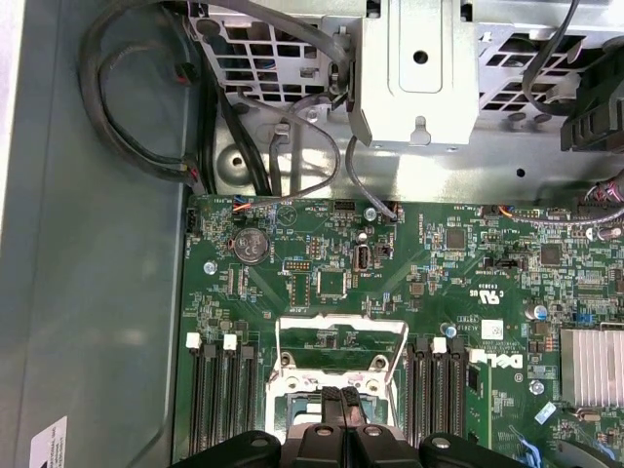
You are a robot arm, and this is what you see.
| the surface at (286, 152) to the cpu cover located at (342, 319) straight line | 111 millimeters |
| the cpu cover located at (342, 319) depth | 227 millimeters |
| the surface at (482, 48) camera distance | 176 millimeters |
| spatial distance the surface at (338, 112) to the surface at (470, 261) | 125 millimeters |
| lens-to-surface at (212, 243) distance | 231 millimeters |
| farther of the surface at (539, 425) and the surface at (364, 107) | the surface at (539, 425) |
